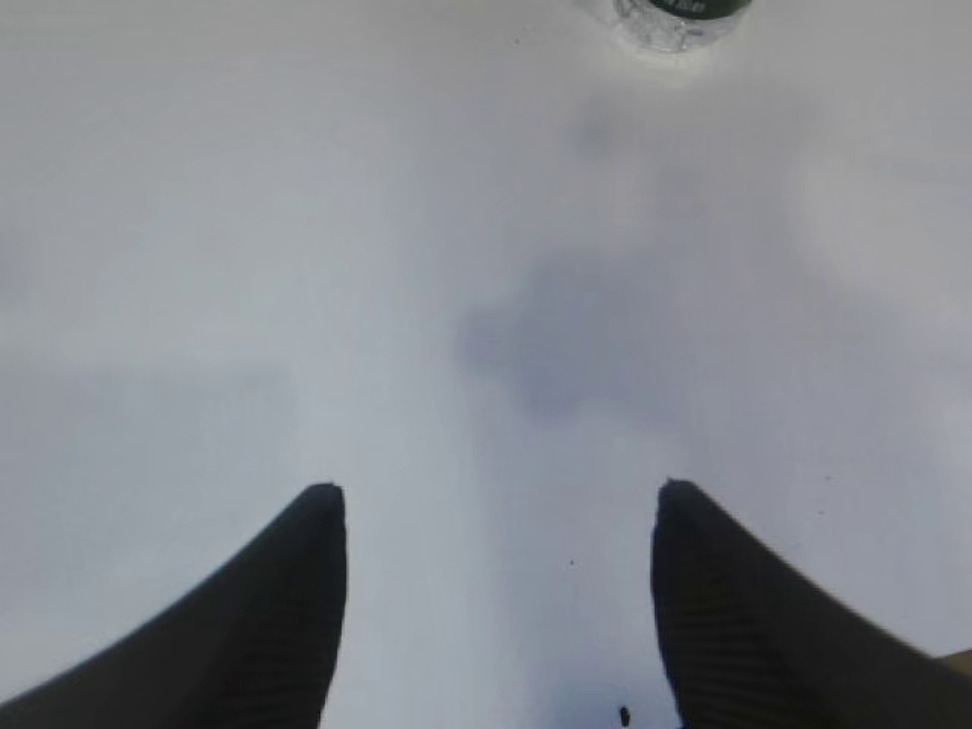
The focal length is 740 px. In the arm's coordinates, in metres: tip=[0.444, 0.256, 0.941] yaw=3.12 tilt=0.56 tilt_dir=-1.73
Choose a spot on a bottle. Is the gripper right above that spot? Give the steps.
Bottle: pixel (673, 26)
Where the gripper would land: (454, 506)
Error right in the image: about 0.084 m
Error up in the image: about 0.191 m
Image right, in the arm's axes = (cos(yaw), sin(yaw)) = (cos(3.12), sin(3.12)) = (-1.000, 0.022)
Image up, in the arm's axes = (-sin(yaw), cos(yaw)) = (-0.022, -1.000)
Move = error right * image right + error up * image up = 0.084 * (-1.000, 0.022) + 0.191 * (-0.022, -1.000) = (-0.088, -0.189) m
Goal = tip + move = (0.444, 0.256) + (-0.088, -0.189) = (0.356, 0.067) m
Length of the move = sqrt((-0.088)^2 + (-0.189)^2) = 0.208 m
Lined up (within 0.02 m)? 0.208 >= 0.02, so no
